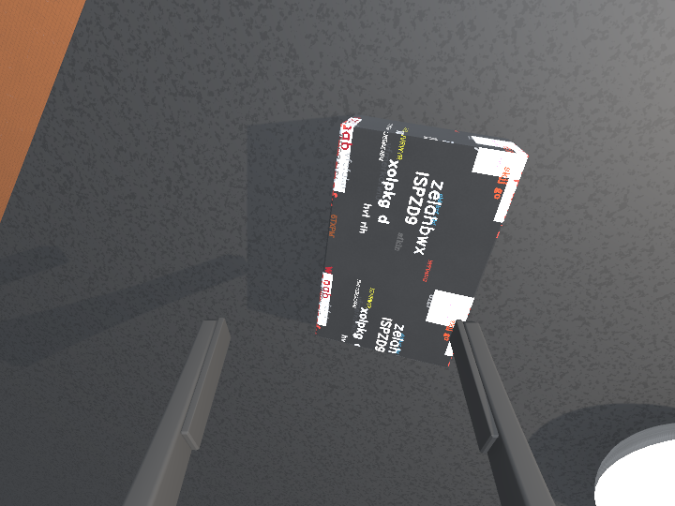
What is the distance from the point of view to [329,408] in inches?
11.36

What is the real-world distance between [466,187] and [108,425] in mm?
426

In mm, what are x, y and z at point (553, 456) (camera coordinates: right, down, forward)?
(159, 150, 261)

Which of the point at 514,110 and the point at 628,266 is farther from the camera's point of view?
the point at 628,266

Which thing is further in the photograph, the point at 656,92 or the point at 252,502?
the point at 252,502

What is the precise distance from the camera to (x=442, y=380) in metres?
0.251

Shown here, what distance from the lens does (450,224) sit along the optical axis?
0.157 m

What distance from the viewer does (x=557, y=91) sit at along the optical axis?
160mm

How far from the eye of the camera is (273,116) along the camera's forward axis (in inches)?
7.55

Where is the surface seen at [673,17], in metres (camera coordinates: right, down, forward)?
(0.133, -0.093, 0.141)

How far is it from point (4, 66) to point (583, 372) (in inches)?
52.53

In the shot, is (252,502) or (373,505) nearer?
(373,505)

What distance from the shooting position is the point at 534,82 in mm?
160

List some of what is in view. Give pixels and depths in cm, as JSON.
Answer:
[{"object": "box", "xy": [411, 233], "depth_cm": 16.3}]

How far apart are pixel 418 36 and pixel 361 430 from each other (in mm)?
278

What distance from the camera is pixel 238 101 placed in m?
0.192

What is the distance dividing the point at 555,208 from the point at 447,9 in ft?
0.356

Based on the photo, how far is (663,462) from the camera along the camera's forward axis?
237 millimetres
